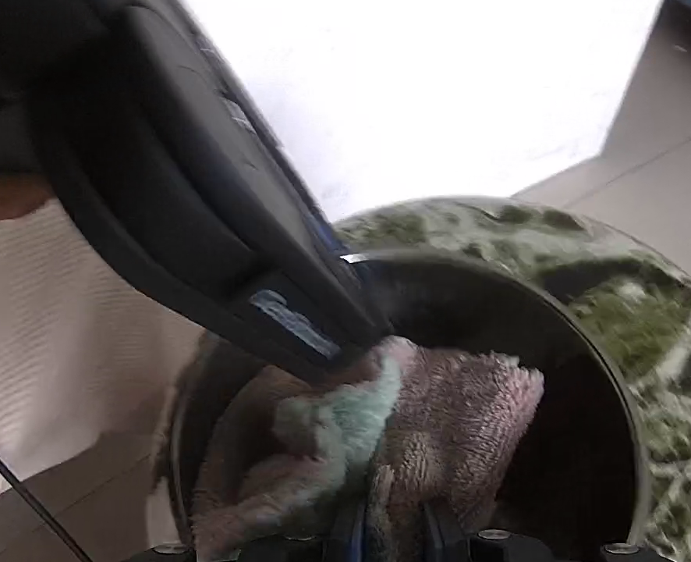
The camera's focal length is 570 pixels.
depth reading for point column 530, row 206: 29.9 cm
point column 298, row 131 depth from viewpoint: 63.6 cm
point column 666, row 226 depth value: 104.7 cm
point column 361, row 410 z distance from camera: 14.1 cm
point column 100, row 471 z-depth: 71.2 cm
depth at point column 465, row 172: 91.3 cm
